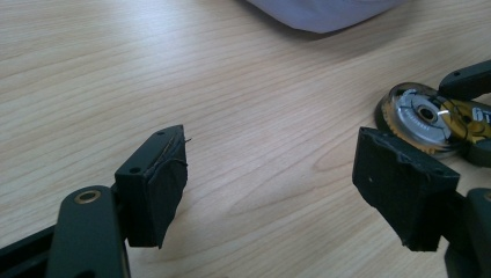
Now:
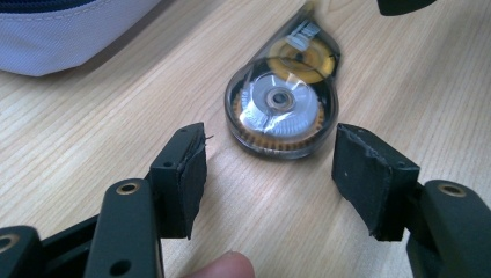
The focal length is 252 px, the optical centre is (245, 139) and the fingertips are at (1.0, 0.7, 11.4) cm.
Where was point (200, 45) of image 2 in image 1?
[391, 57]
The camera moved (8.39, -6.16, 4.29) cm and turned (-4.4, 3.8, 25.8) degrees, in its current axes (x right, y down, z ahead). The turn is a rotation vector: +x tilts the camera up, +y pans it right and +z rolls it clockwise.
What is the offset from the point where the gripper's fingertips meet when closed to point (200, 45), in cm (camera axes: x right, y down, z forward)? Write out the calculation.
Same point in image 1: (391, 57)
Lens distortion: small
Corrected for the turn = (391, 57) rotated by (4.4, -3.8, -25.8) degrees = (321, -14)
Shift in x = 321 - 200 = 121 px
Pixels from centre = 321 - 245 = 76 px
Depth = (focal length * move right - pixels from centre * move ahead) / shift = (252 * 8.39 - 76 * 4.29) / 121 = (2114.28 - 326.04) / 121 = 1788.24 / 121 = 14.8 cm
Right of the camera = (x - centre x) * depth / focal length = (200 - 245) * 14.8 / 252 = -2.6 cm
Down from the camera = (y - centre y) * depth / focal length = (45 - 139) * 14.8 / 252 = -5.5 cm
Offset = (right, down, depth) - fingertips = (-2.6, -5.5, 14.8) - (1.0, 0.7, 11.4) = (-3.6, -6.2, 3.4) cm
Between the fingers? no
